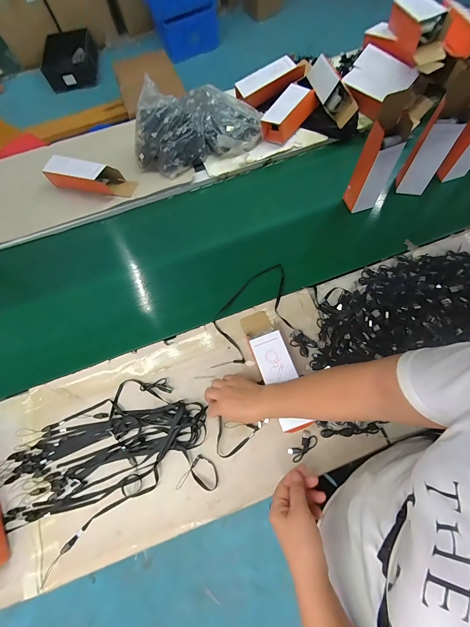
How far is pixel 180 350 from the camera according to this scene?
1.981 ft

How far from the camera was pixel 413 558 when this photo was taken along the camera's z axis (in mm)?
205

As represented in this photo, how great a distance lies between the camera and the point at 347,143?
0.794m

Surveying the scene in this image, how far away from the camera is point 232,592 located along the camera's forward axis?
1.044 meters

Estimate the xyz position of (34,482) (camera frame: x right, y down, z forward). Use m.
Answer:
(-0.374, 0.315, 0.517)

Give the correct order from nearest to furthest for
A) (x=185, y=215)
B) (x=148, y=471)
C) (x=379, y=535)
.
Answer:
(x=379, y=535) < (x=148, y=471) < (x=185, y=215)

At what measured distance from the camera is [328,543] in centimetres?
40.4

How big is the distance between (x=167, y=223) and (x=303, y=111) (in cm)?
51.1

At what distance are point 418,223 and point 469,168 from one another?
0.621 feet

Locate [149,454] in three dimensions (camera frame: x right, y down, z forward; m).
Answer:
(-0.163, 0.268, 0.527)

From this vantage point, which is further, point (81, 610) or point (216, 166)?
point (81, 610)

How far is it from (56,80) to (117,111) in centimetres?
83.0

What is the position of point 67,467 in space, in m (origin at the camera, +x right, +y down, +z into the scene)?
(-0.319, 0.292, 0.526)

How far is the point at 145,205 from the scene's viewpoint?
0.728m

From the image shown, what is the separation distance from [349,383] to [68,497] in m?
0.536

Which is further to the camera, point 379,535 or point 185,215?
point 185,215

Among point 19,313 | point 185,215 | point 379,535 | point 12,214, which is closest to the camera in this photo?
point 379,535

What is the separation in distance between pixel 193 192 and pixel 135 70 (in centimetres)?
121.6

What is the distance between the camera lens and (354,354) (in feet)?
1.738

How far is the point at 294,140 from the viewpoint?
2.602 feet

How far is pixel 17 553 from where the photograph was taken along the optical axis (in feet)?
1.599

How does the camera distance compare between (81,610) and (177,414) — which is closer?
(177,414)

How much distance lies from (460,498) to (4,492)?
2.298ft
